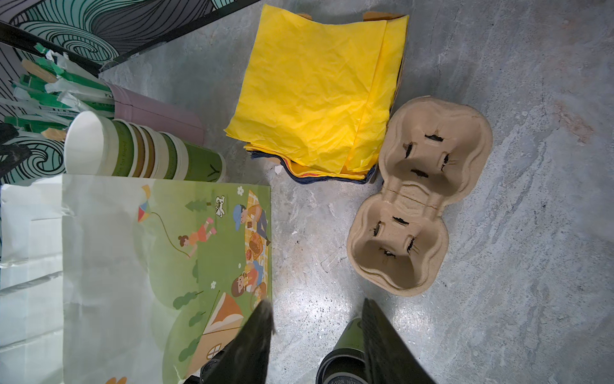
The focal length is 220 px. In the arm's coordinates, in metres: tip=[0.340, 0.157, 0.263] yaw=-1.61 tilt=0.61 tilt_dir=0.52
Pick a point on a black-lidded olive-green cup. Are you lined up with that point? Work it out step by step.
Black-lidded olive-green cup: at (343, 349)
Going straight down, the gripper lands at: (366, 238)
Gap right in the picture ≈ -0.022 m
Gap up in the picture ≈ -0.113 m
Picture right, in the arm's axes = (cos(yaw), sin(yaw)) = (cos(-1.61), sin(-1.61)) = (-0.039, -0.999)
Picture up, in the arm's axes = (-sin(yaw), cos(yaw)) = (0.999, -0.039)
Move = gap right · picture right + gap up · picture up = -0.022 · (-0.039, -0.999) + (-0.113) · (0.999, -0.039) = (-0.112, 0.026) m
Goal = tip + move = (0.340, 0.157) + (-0.112, 0.026) = (0.228, 0.183) m
Distance to move = √((-0.112)² + 0.026²) = 0.115 m
Lined up (within 0.02 m)? 0.115 ≥ 0.02, so no
